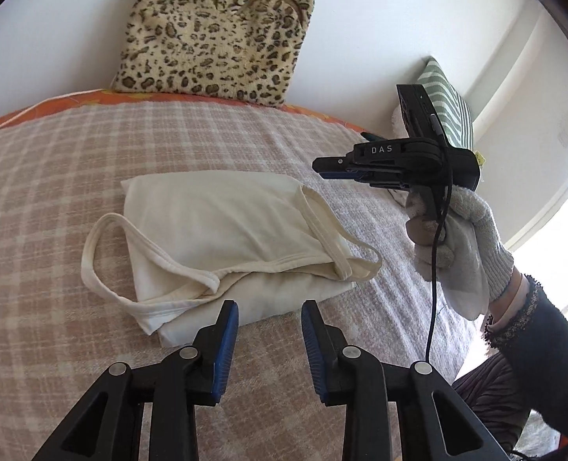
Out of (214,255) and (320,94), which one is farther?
(320,94)

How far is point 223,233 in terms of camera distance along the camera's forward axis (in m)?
0.18

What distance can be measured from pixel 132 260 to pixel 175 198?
63 millimetres

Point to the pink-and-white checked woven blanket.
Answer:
[39, 204]

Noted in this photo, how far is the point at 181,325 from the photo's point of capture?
0.14m

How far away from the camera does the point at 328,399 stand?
61mm

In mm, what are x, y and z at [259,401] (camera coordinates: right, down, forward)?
(-16, 123, 141)

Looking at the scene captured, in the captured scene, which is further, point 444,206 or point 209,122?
point 209,122

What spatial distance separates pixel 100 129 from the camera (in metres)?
0.24

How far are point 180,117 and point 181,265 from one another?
0.28 meters

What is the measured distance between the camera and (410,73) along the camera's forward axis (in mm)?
679

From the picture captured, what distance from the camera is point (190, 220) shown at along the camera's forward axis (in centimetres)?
17.6

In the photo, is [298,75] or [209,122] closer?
[209,122]

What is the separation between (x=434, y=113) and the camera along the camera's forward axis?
18.5 centimetres

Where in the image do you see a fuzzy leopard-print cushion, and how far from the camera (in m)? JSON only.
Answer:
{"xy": [215, 43], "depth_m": 0.351}

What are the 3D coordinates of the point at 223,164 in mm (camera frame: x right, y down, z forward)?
(-74, -84, 287)

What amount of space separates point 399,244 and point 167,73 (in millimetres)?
500

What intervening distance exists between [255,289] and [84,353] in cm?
14.1

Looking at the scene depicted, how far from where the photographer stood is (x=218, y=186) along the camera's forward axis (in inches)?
8.30
